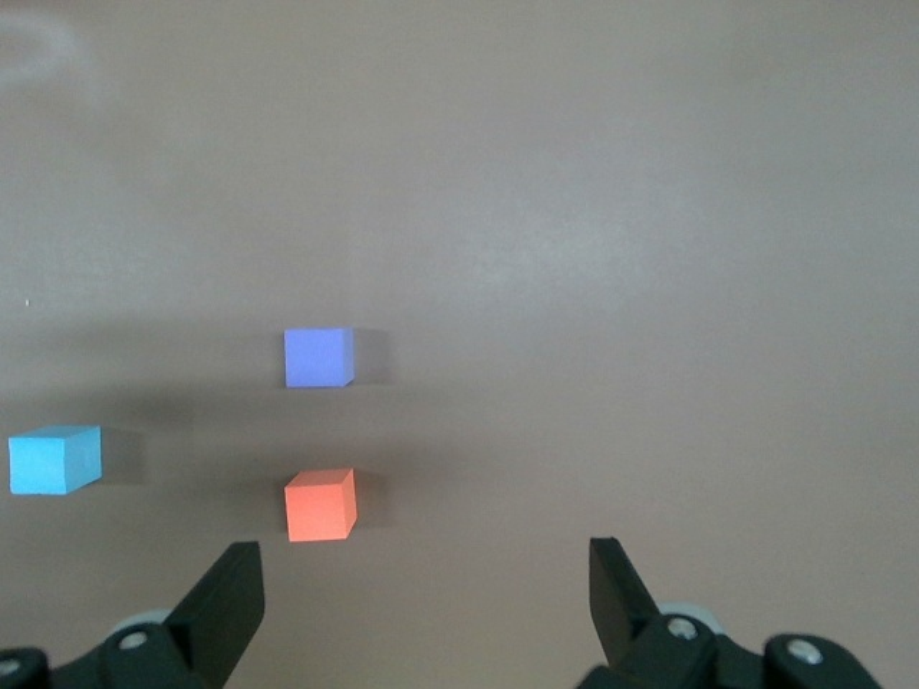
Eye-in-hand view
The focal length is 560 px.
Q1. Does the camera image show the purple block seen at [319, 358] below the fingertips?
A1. no

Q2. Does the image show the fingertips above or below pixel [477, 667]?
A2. above

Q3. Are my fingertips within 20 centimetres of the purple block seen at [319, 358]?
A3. no

